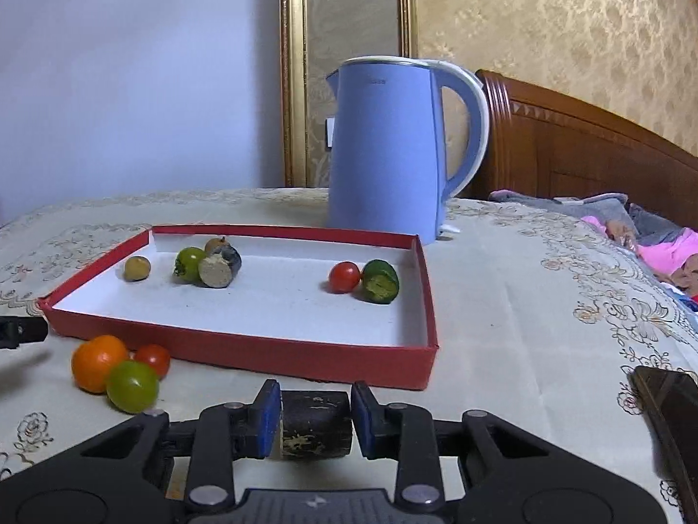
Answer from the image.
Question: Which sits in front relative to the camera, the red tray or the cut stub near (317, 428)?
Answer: The cut stub.

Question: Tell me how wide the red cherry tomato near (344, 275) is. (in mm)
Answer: About 27 mm.

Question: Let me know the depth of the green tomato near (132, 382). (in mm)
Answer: About 187 mm.

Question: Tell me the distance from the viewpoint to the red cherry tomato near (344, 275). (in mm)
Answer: About 308 mm.

